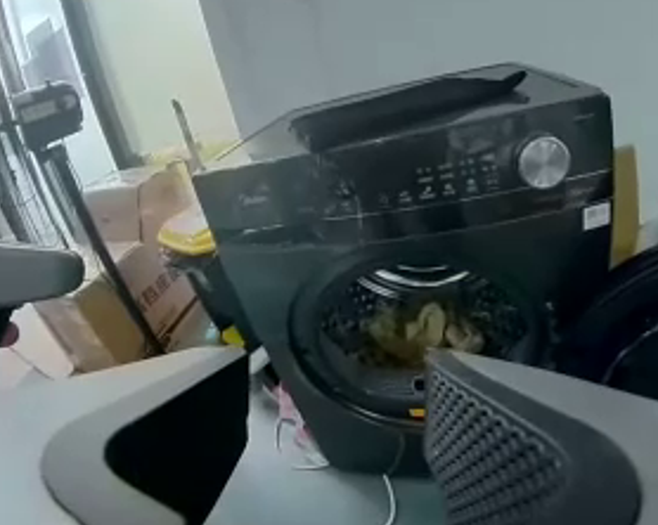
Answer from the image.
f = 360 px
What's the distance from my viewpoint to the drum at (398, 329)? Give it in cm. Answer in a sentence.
In this image, the depth of the drum at (398, 329) is roughly 79.5 centimetres.

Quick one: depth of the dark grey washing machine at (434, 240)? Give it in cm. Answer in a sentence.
The camera sees the dark grey washing machine at (434, 240) at a depth of 45.8 centimetres.

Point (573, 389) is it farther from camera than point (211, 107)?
No

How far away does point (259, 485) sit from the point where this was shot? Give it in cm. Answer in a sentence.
The camera sees point (259, 485) at a depth of 96.9 centimetres.

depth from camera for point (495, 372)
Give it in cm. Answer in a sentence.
The distance from the camera to point (495, 372) is 9.7 centimetres.

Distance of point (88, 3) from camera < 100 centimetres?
No

